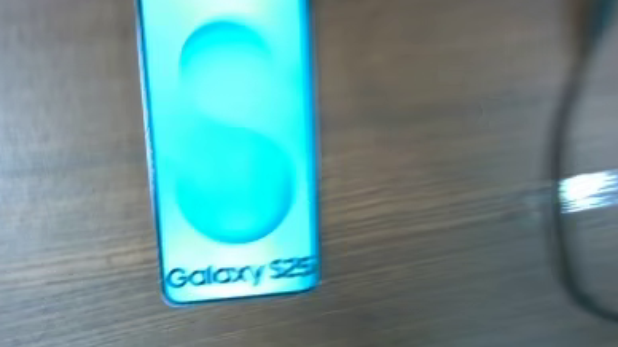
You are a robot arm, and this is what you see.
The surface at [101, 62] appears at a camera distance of 21.6 centimeters.
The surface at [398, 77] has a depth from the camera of 24.0 centimeters.
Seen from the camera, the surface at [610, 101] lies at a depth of 26.1 centimeters.
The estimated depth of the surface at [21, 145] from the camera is 21.1 centimeters.
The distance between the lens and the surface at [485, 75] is 24.8 centimeters.
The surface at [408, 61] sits 24.1 centimeters from the camera.
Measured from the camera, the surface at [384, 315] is 24.5 centimeters away.
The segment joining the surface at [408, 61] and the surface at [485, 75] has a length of 3.8 centimeters.
